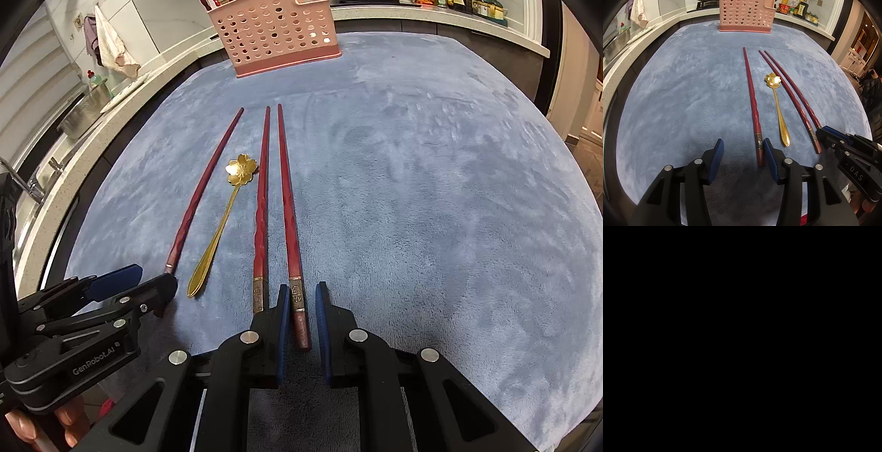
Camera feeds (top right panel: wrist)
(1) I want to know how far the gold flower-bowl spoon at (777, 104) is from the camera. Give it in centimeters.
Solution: Roughly 15.1 centimeters.
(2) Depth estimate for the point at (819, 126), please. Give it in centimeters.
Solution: Roughly 13.5 centimeters.
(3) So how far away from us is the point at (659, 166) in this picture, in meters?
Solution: Roughly 0.096 meters.
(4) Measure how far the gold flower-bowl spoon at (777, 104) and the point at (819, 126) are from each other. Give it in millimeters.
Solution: Roughly 79 millimeters.
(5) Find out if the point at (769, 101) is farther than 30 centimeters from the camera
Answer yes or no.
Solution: No.
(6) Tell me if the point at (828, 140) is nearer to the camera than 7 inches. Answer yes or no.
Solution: Yes.
